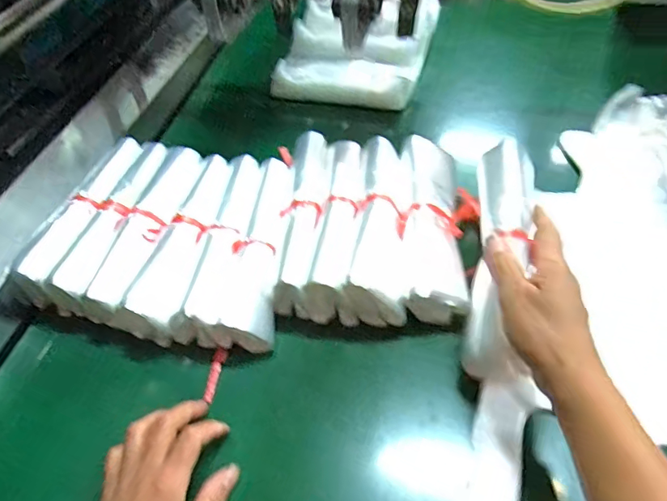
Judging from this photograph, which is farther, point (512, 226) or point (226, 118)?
point (226, 118)

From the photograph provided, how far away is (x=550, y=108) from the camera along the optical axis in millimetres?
770

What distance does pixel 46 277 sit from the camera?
0.44 metres

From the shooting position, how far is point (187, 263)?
0.45 meters

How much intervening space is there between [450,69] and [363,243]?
43.0 cm

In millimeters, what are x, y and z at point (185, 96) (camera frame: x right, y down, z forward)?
(-210, -218, 691)

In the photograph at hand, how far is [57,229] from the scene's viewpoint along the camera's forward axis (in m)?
0.47

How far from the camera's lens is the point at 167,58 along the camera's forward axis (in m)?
0.67

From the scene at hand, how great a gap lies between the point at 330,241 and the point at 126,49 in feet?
1.26

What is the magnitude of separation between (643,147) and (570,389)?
0.36m

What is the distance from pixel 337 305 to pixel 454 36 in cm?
48.7

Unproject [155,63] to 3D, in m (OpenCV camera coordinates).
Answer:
(-0.241, -0.252, 0.657)

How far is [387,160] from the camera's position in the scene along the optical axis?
1.717 ft

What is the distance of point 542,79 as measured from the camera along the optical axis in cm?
75.2

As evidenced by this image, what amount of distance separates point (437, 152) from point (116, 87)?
1.306ft

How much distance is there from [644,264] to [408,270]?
0.22 metres

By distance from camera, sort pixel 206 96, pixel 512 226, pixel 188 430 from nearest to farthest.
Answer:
1. pixel 188 430
2. pixel 512 226
3. pixel 206 96

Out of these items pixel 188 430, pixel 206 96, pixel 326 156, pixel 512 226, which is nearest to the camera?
pixel 188 430

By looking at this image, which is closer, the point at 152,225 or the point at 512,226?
the point at 512,226

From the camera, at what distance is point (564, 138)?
59.0 centimetres

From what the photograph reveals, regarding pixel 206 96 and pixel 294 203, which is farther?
pixel 206 96

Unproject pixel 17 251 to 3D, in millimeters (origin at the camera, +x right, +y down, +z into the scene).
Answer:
(-298, 1, 453)

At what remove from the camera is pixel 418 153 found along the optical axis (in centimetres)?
53.0
